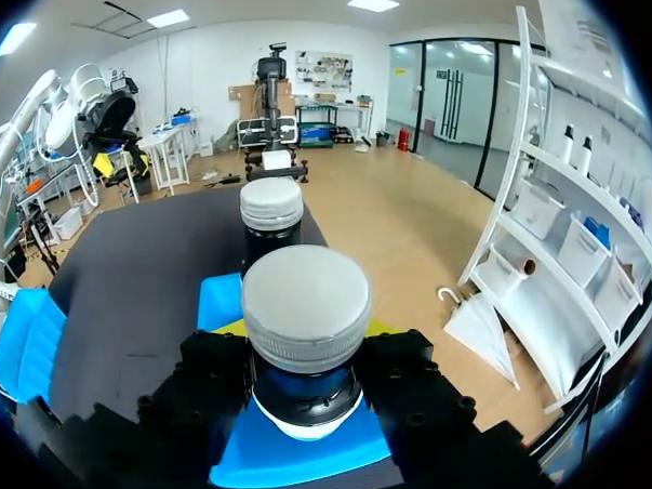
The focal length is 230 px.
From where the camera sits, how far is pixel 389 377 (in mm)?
68

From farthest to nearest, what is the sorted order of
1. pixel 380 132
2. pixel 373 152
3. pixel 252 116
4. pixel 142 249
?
1. pixel 380 132
2. pixel 373 152
3. pixel 252 116
4. pixel 142 249

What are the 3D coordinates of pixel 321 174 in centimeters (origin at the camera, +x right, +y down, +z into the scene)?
(-4.9, -83.5, 265.5)

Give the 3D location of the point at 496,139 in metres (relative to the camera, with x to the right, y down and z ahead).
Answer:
(2.305, -1.362, 2.174)

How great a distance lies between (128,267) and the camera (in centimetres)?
32.2

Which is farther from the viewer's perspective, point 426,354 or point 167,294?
point 167,294

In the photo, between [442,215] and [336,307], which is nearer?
[336,307]

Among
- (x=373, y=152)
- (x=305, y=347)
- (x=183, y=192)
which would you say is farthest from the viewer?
(x=373, y=152)

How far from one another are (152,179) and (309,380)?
10.827 ft

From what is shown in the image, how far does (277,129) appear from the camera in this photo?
2.17 meters

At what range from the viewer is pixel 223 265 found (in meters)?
0.36

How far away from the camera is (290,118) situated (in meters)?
3.04

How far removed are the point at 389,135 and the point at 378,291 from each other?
3.46m

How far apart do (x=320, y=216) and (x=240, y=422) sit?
183.9 centimetres

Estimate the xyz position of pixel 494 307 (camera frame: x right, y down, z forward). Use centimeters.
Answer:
(97.9, 37.8, 102.6)

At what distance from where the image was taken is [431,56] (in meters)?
2.58

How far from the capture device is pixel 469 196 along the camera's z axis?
2.50m

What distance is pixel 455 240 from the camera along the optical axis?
5.792 ft

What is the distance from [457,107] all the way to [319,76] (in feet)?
8.15

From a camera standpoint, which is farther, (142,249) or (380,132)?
(380,132)

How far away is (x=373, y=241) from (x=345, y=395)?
167.6 centimetres

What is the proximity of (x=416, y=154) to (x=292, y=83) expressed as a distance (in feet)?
8.47

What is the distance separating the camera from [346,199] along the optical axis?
2212 millimetres
